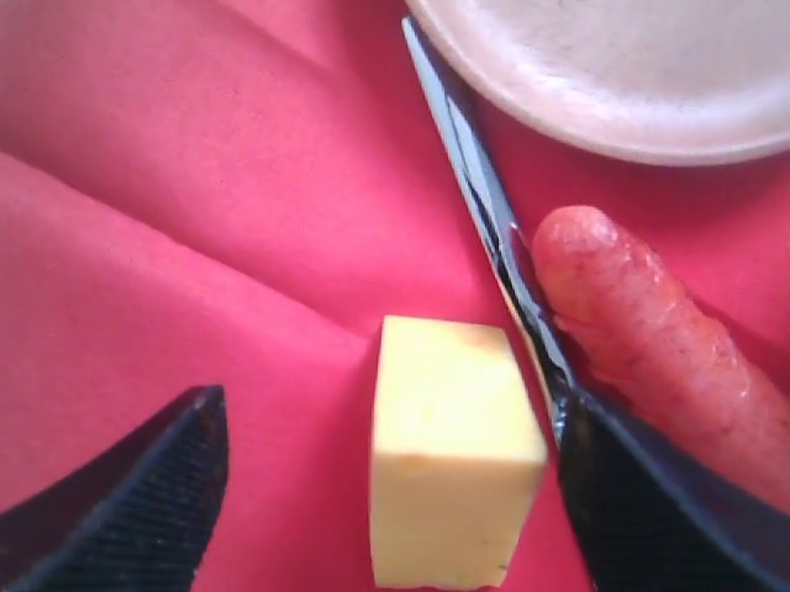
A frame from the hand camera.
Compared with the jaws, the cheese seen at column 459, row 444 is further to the right in the image.
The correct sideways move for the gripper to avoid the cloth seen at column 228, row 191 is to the right.
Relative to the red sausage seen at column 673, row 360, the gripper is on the left.
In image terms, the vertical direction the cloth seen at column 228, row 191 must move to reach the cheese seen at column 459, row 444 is down.
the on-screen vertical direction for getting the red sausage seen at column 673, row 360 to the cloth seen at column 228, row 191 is up
